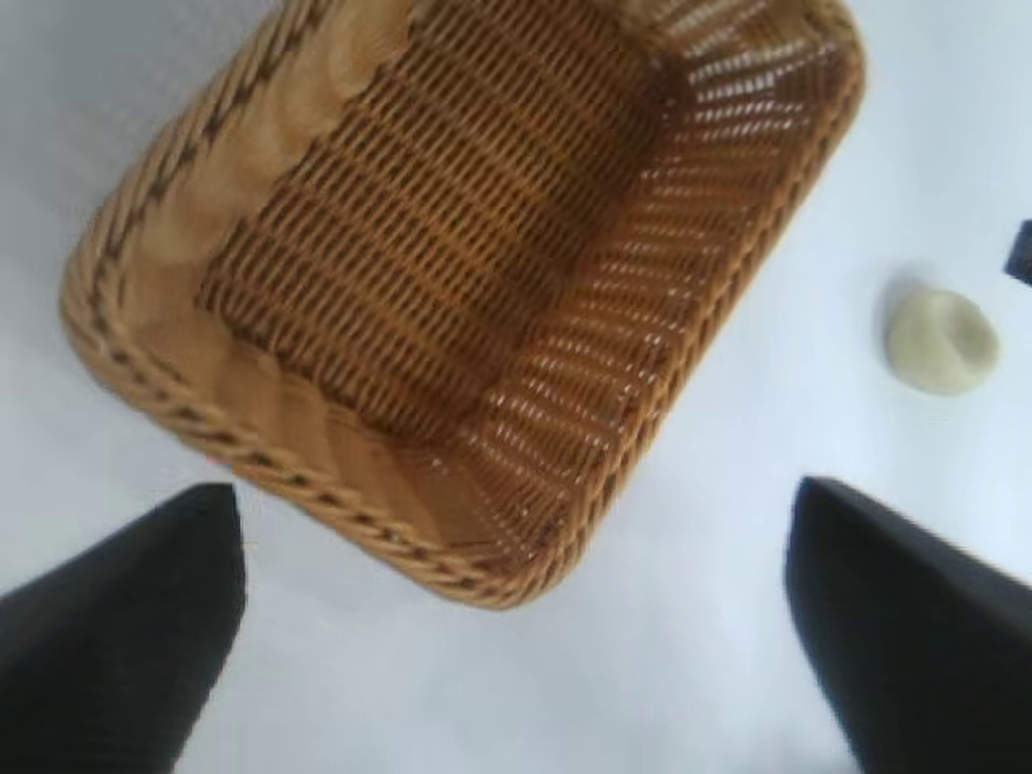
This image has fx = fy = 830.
> Tell me how wide the pastry is.
0.061 metres
> Find which of the basket and the pastry lies farther from the camera.
The pastry
